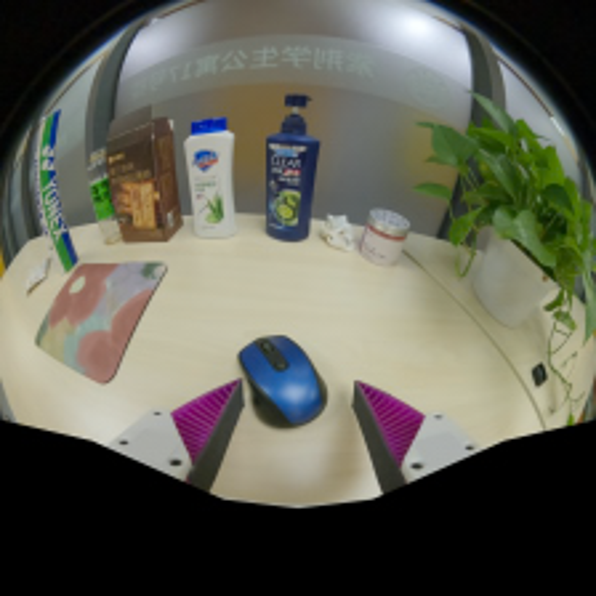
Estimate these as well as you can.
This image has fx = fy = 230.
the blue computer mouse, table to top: 3.9 centimetres.
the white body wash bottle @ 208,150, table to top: 19.2 centimetres.
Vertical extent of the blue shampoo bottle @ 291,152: 19.4 centimetres.
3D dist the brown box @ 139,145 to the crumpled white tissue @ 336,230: 35.7 centimetres.
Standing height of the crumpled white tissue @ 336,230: 3.6 centimetres.
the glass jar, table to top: 7.0 centimetres.
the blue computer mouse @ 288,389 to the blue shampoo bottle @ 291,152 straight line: 28.5 centimetres.
